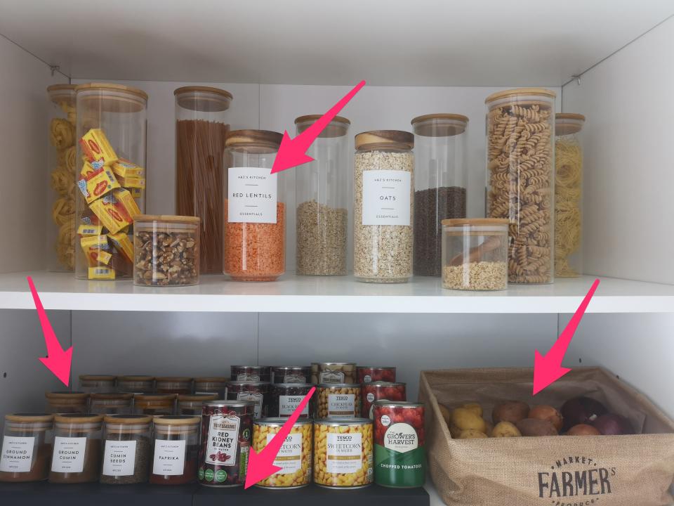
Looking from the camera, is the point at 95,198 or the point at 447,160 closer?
the point at 95,198

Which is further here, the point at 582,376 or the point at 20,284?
the point at 582,376

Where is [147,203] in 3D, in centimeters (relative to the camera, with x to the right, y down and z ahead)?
(-42, -11, 125)

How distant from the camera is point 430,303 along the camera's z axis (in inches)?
30.9

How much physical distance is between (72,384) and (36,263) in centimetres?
29

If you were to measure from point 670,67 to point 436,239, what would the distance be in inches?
18.8

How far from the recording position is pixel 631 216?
1.05 metres

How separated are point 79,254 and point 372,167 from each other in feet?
1.74

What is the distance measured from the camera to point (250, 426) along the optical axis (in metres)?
0.89

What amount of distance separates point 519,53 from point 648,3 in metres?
0.24

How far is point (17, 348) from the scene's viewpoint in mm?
1053

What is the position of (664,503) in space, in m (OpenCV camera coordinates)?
(0.50, 0.38, 0.88)

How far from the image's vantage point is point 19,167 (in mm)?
1074

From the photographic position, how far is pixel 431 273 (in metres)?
1.10

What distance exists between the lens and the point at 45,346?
3.81 feet

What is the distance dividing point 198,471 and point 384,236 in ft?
1.56

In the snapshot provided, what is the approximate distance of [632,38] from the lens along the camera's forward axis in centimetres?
103

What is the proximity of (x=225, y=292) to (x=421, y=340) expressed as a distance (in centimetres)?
58

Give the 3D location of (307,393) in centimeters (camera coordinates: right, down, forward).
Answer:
(-5, 24, 100)

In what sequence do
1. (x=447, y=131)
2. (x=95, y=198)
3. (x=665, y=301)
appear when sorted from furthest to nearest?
(x=447, y=131) → (x=95, y=198) → (x=665, y=301)

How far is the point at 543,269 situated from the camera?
3.22ft

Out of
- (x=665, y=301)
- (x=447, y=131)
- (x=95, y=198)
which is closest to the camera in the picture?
(x=665, y=301)
